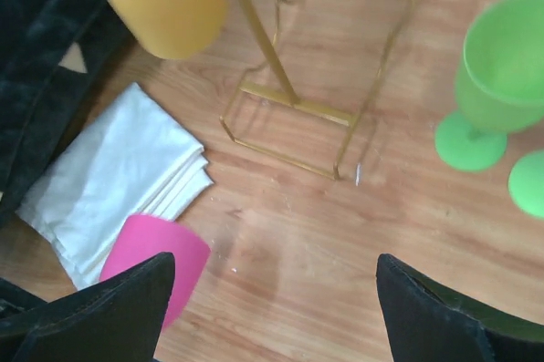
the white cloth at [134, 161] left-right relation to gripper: left
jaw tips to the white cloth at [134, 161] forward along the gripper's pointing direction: 28 cm
